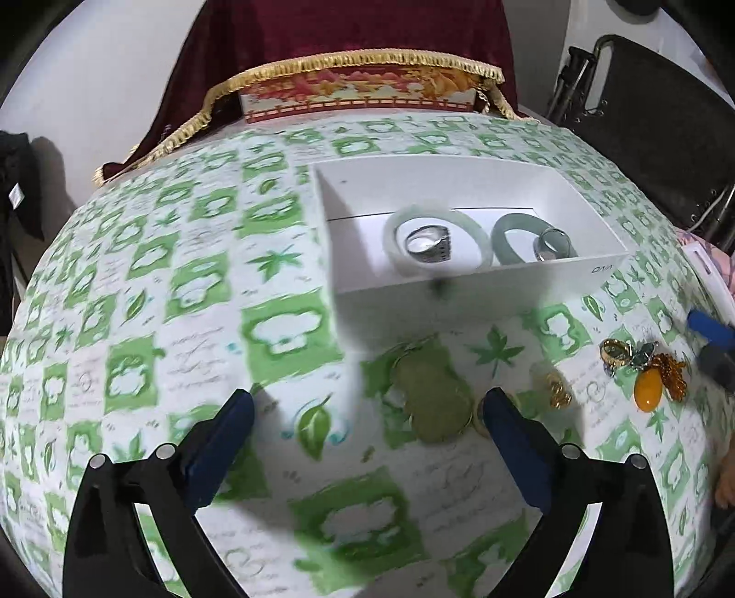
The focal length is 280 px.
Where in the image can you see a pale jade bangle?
(392, 229)

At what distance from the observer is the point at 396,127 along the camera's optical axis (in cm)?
28.3

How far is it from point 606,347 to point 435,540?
0.147 metres

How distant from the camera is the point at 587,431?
102 mm

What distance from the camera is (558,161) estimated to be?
11.33 inches

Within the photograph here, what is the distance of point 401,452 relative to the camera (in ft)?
0.333

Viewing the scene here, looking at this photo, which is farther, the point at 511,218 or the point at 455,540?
the point at 511,218

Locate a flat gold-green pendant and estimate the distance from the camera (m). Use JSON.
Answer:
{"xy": [434, 395], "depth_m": 0.117}

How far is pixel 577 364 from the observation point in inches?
4.91

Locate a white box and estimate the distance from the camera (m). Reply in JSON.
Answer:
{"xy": [482, 285], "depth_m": 0.107}

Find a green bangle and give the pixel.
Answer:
[500,232]

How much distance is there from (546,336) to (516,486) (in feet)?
0.272

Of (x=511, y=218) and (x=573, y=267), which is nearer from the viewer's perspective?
(x=573, y=267)

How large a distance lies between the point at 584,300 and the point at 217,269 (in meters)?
0.236

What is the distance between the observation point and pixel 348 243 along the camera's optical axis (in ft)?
0.537

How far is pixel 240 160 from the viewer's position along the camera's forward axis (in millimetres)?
237

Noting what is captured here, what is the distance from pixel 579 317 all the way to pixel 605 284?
58mm

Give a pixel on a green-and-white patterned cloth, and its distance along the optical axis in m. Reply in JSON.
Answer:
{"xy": [183, 322], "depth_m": 0.127}

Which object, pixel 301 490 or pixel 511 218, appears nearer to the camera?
pixel 301 490

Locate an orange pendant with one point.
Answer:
[648, 388]

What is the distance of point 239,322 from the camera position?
0.130m

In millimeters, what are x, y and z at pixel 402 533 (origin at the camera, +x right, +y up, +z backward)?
(13, -83, -82)

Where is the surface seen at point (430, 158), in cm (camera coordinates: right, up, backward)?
(3.7, 9.3, -15.0)
